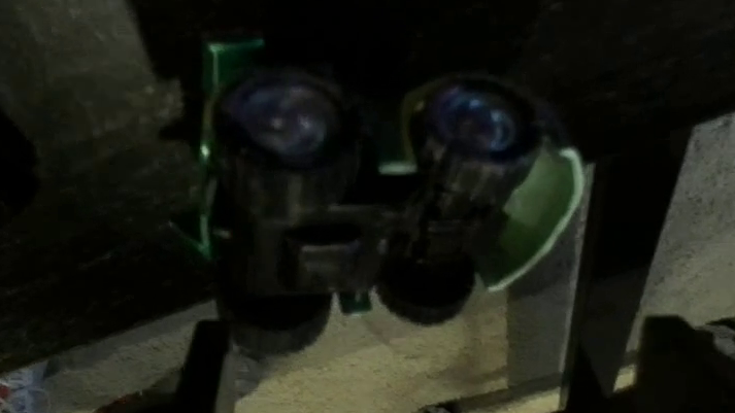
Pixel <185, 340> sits 39.3 in from the camera.
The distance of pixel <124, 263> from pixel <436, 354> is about 40.6 in.
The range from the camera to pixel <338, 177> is 5.4 in.
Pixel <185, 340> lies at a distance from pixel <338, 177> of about 35.9 in.
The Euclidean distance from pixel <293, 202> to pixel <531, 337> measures 41.2 in.
